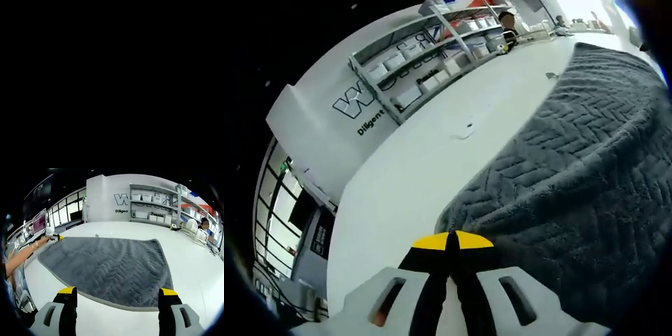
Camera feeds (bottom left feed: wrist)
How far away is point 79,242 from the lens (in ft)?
1.285

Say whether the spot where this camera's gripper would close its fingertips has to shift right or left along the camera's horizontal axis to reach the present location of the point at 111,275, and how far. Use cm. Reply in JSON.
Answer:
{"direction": "left", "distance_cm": 2.3}

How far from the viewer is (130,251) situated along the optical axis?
285mm

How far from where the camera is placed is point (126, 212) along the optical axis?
7.638 ft

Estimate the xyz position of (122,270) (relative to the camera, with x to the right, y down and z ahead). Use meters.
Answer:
(0.019, 0.043, 0.206)

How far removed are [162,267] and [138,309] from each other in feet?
0.497

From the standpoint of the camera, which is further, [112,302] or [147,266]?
[147,266]

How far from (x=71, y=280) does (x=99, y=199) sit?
2.885m

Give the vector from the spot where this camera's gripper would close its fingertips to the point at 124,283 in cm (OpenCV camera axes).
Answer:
(0.9, 1.3, 4.1)

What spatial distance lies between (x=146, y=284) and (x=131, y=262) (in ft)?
0.305

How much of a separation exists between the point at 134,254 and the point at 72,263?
0.760 feet

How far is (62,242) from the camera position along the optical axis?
1.413ft

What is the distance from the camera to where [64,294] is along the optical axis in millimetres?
66

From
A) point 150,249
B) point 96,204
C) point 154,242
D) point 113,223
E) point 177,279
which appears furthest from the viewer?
point 96,204

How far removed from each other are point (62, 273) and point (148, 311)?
0.263 m

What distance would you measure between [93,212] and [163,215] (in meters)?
2.587

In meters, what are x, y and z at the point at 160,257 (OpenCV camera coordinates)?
(0.170, 0.007, 0.250)

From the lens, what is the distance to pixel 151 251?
0.941 ft

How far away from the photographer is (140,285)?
16.0cm

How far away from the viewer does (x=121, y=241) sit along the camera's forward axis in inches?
14.66

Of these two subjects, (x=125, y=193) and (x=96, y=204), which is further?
(x=96, y=204)

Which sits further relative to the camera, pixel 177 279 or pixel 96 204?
pixel 96 204

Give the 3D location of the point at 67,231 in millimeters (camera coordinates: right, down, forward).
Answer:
(-627, -312, 772)

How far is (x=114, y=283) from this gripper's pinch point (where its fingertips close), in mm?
46

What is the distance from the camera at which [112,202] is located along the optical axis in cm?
219.0

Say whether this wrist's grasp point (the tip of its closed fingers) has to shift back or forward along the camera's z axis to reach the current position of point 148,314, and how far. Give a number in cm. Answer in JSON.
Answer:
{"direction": "back", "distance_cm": 2.6}

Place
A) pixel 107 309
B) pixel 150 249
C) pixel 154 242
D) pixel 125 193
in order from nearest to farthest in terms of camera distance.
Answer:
pixel 107 309, pixel 150 249, pixel 154 242, pixel 125 193
